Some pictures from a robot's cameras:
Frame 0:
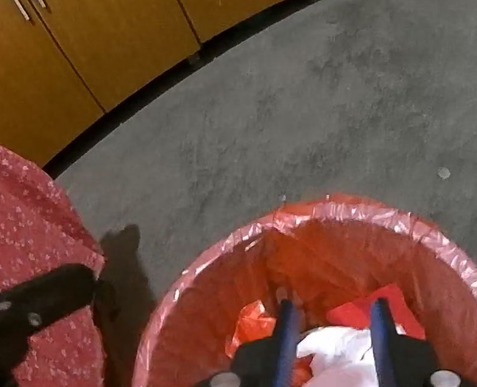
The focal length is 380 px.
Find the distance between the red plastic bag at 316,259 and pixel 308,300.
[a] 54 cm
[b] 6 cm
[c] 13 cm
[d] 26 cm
b
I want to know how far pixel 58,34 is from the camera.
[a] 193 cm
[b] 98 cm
b
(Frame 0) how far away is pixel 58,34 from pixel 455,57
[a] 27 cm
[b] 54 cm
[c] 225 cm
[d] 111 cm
d
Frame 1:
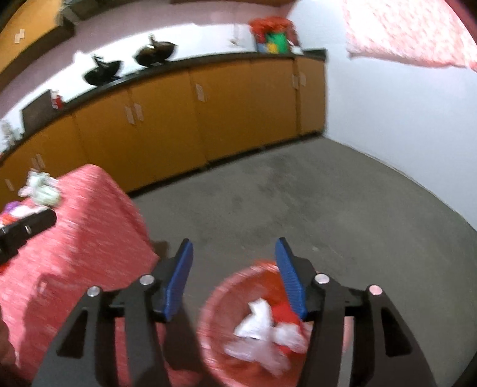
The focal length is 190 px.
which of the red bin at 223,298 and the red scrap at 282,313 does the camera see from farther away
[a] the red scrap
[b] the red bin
a
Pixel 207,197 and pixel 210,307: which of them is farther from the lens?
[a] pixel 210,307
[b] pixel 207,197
b
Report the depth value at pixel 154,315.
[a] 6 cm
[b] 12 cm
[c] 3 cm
a
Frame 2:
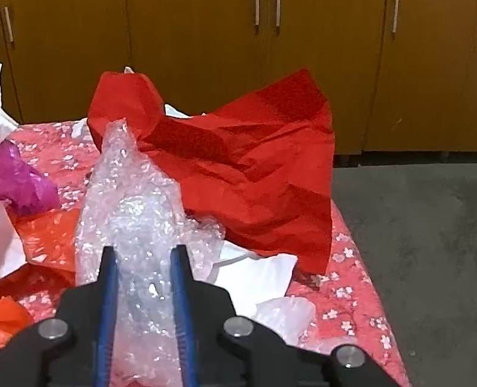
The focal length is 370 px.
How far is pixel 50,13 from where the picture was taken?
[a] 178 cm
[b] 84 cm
b
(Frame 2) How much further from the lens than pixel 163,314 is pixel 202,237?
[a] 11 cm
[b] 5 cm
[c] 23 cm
a
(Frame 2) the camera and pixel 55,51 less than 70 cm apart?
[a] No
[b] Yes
a
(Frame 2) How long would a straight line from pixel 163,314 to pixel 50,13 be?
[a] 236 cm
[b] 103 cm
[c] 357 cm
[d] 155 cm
b
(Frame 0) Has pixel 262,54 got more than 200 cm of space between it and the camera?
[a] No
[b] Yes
a
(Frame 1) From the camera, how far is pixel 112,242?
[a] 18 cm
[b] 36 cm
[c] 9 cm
b
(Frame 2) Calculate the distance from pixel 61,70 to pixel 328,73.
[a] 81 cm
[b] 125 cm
a
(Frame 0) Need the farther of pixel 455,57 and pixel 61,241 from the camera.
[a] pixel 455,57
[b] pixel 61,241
a
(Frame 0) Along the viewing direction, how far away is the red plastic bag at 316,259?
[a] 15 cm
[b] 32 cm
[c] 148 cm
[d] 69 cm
b
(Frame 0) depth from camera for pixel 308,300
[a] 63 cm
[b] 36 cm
b
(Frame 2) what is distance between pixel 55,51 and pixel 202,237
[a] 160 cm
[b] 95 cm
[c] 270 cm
b
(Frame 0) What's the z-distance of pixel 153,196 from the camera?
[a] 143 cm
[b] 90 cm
b
